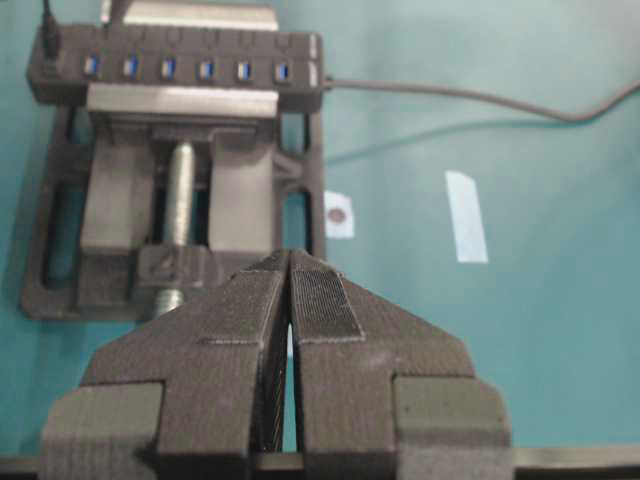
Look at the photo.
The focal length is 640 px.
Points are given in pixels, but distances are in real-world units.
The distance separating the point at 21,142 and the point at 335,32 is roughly 8.4 inches.
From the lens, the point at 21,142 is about 14.5 inches away.
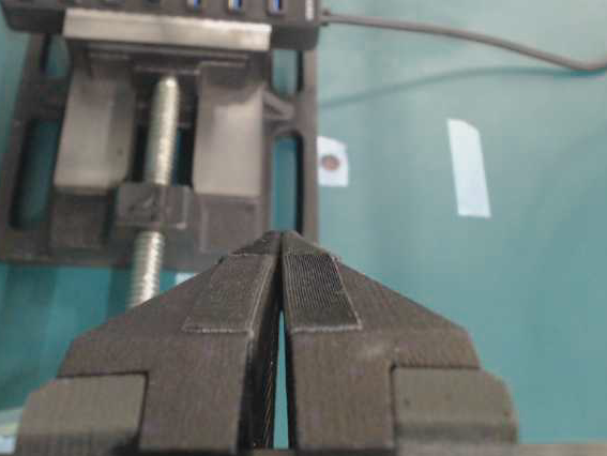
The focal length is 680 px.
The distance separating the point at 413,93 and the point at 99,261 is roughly 7.8 inches.
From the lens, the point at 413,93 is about 15.4 inches away.
